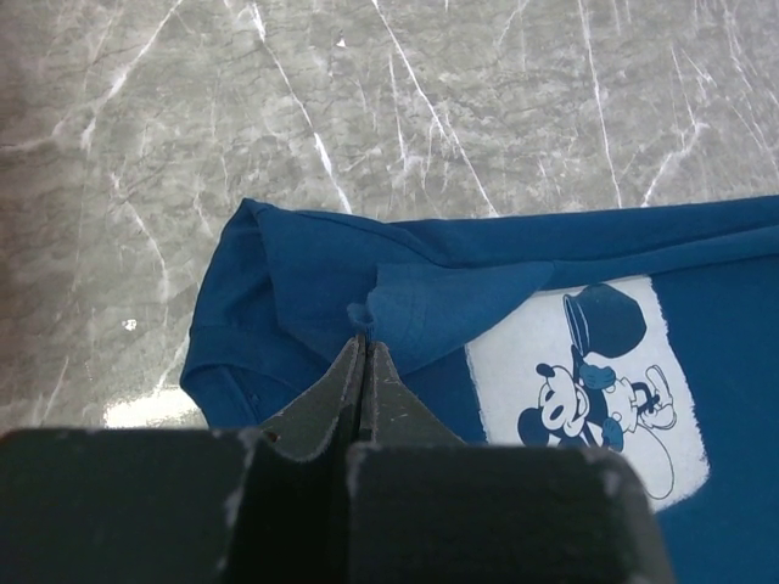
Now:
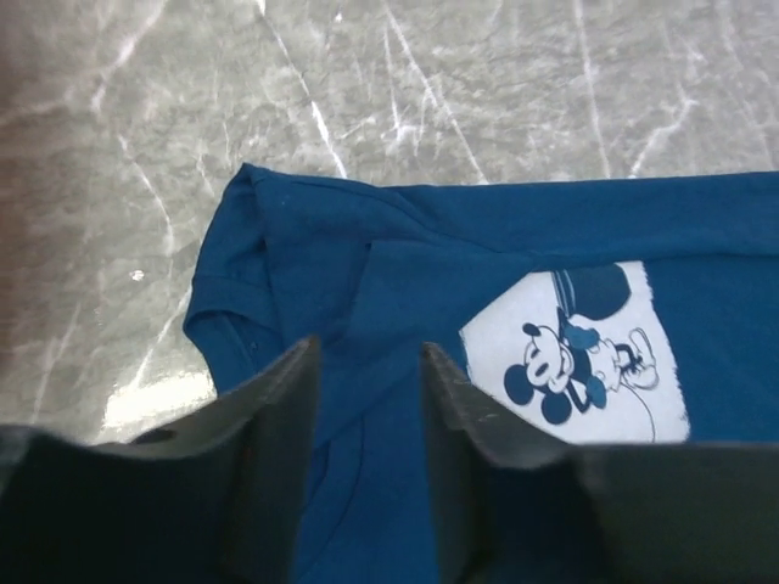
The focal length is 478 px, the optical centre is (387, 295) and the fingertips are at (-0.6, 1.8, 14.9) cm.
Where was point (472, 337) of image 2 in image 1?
[484, 380]
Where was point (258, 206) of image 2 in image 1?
[261, 239]
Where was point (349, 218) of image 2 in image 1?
[356, 253]
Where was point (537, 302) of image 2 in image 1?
[550, 339]
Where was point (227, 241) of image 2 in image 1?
[226, 286]
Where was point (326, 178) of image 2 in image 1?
[331, 213]
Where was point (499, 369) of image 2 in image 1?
[513, 413]
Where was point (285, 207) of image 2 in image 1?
[289, 239]
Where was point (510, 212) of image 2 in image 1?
[521, 245]
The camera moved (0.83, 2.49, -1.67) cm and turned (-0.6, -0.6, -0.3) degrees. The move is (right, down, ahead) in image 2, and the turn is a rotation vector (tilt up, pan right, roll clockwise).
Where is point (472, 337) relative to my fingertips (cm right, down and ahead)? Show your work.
In image 1: (484, 380)
Lens distortion: small
Corrected for the turn = (484, 380) rotated by (0.6, 0.6, 0.3) degrees = (489, 376)
Disparity in y = 376 - 337 = 39 px
Pixels from centre = 376 - 295 = 81 px
Depth = (focal length · move down - pixels from centre · move ahead) / disparity = (478 · 2.49 - 81 · (-1.67)) / 39 = (1190.22 - (-135.27)) / 39 = 1325.49 / 39 = 34.0 cm
Right of the camera = (x - centre x) · depth / focal length = (472 - 387) · 34.0 / 478 = 6.0 cm
Down from the camera = (y - centre y) · depth / focal length = (337 - 295) · 34.0 / 478 = 3.0 cm
From the fingertips = (right, down, depth) - fingertips = (6.0, 3.0, 34.0) - (-0.6, 1.8, 14.9) = (6.6, 1.2, 19.1) cm
Between the fingers? no
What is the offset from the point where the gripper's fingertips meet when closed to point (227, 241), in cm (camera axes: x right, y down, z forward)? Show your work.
In image 1: (226, 286)
Lens distortion: small
Corrected for the turn = (226, 286) rotated by (0.6, 0.6, 0.3) degrees = (232, 280)
Disparity in y = 280 - 241 = 39 px
Pixels from centre = 280 - 295 = -15 px
Depth = (focal length · move down - pixels from centre · move ahead) / disparity = (478 · 2.49 - (-15) · (-1.67)) / 39 = (1190.22 - 25.05) / 39 = 1165.17 / 39 = 29.9 cm
Right of the camera = (x - centre x) · depth / focal length = (227 - 387) · 29.9 / 478 = -10.0 cm
Down from the camera = (y - centre y) · depth / focal length = (241 - 295) · 29.9 / 478 = -3.4 cm
From the fingertips = (right, down, depth) - fingertips = (-10.0, -3.4, 29.9) - (-0.6, 1.8, 14.9) = (-9.4, -5.2, 15.0) cm
Between the fingers? no
